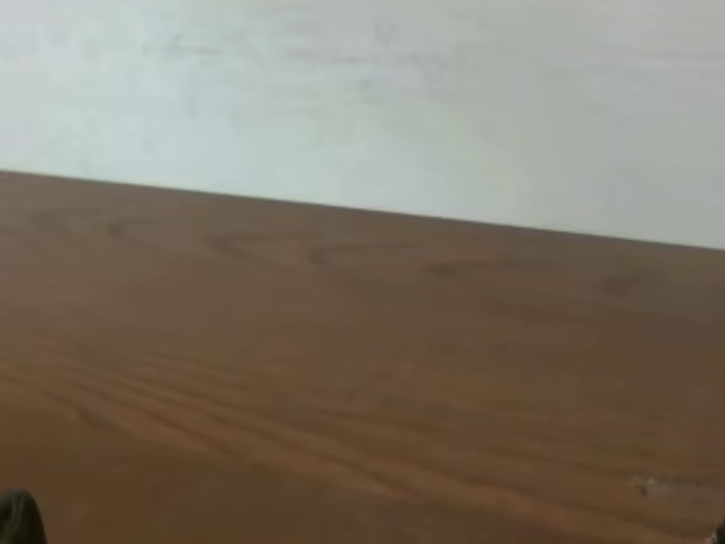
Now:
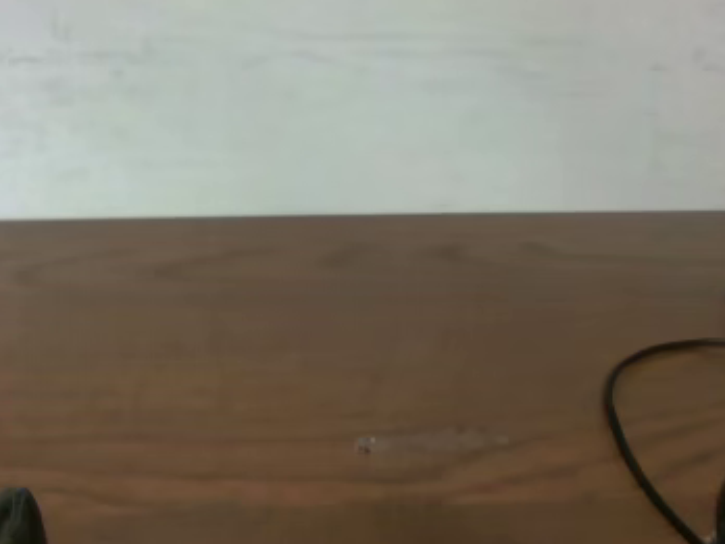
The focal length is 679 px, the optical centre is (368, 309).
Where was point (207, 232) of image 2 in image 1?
[484, 238]
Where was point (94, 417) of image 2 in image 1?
[372, 399]
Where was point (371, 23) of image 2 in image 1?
[698, 41]
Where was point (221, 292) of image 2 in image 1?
[496, 300]
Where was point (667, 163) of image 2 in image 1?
out of view
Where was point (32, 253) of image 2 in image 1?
[323, 236]
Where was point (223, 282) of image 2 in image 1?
[498, 290]
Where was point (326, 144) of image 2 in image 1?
[621, 164]
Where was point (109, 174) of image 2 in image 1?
[401, 171]
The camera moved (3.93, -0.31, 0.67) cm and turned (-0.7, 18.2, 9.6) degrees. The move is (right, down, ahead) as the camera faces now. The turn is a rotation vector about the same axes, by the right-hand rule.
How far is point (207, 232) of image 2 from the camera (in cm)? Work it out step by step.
Match in image 1: (484, 238)
Lens distortion: small
Corrected for the turn = (484, 238) rotated by (0.7, -18.2, -9.6) degrees = (253, 229)
Shift in x = 253 - 207 = 46 px
Pixels from centre = 253 - 368 = -115 px
Depth = (focal length × move right - pixels from centre × move ahead) / shift = (679 × 3.93 - (-115) × 0.67) / 46 = (2668.47 - (-77.05)) / 46 = 2745.52 / 46 = 59.7 cm
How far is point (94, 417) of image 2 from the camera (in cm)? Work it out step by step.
Match in image 1: (372, 399)
Lens distortion: small
Corrected for the turn = (372, 399) rotated by (0.7, -18.2, -9.6) degrees = (166, 411)
Shift in x = 166 - 94 = 72 px
Pixels from centre = 166 - 368 = -202 px
Depth = (focal length × move right - pixels from centre × move ahead) / shift = (679 × 3.93 - (-202) × 0.67) / 72 = (2668.47 - (-135.34)) / 72 = 2803.81 / 72 = 38.9 cm
